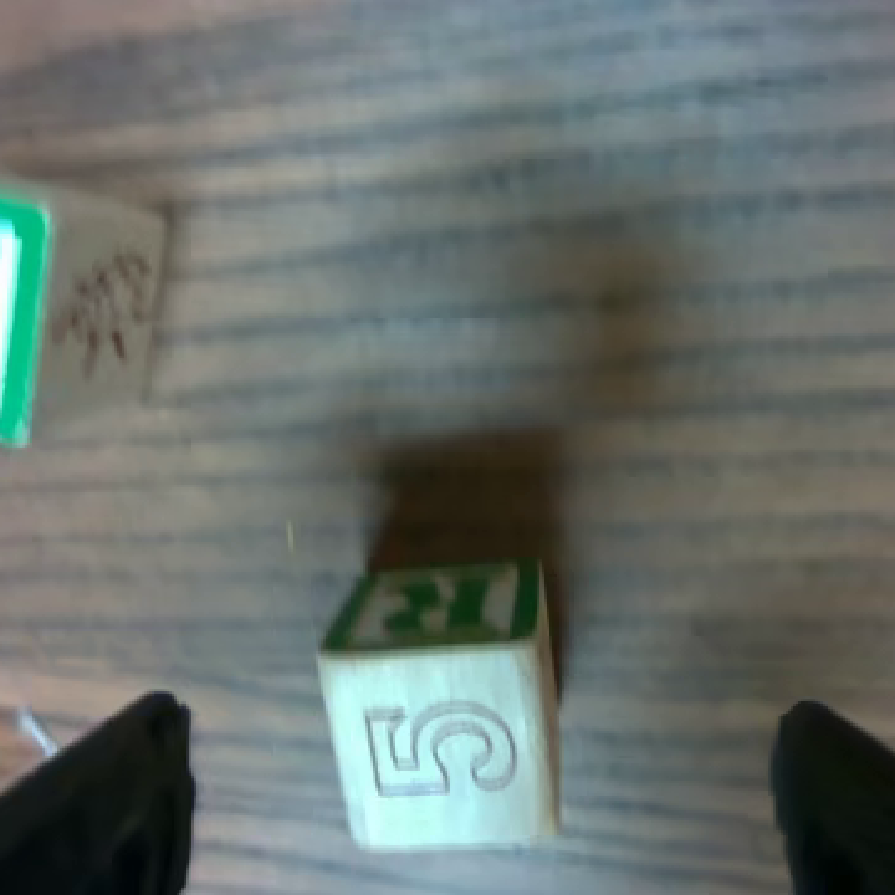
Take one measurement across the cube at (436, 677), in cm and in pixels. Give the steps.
True size ≈ 3.9 cm
Endpoints: (428, 571), (451, 846)
Size in the image = sqrt((451 - 428)^2 + (846 - 571)^2) = 276 px
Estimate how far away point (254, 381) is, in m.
0.13
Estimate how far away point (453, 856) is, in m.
0.15
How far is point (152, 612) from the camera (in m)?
0.14
